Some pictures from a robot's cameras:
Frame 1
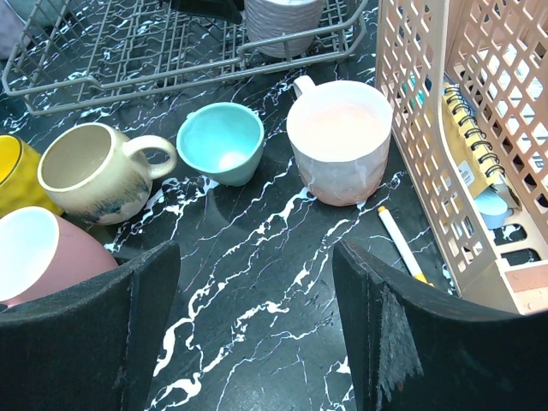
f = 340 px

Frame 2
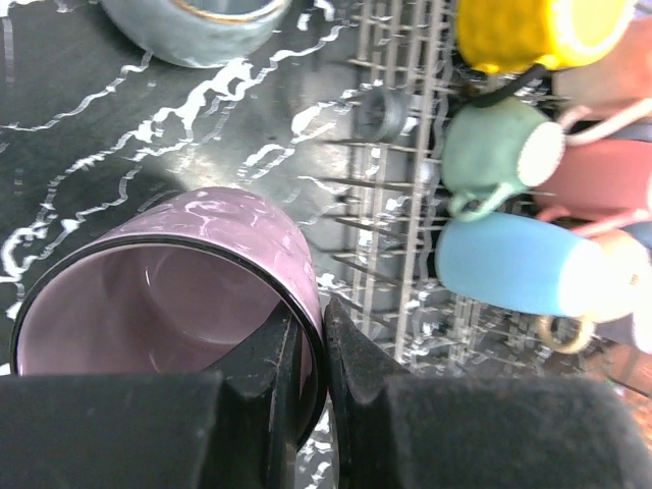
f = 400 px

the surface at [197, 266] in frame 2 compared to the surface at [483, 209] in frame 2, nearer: The surface at [197, 266] in frame 2
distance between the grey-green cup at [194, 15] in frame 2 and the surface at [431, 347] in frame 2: 349 mm
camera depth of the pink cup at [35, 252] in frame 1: 311 mm
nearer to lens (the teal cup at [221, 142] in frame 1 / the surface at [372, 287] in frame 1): The surface at [372, 287] in frame 1
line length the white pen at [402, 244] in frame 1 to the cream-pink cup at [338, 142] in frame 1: 109 mm
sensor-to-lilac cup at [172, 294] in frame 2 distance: 165 mm
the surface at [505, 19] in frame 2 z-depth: 278 mm
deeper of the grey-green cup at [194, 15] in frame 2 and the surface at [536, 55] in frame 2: The surface at [536, 55] in frame 2
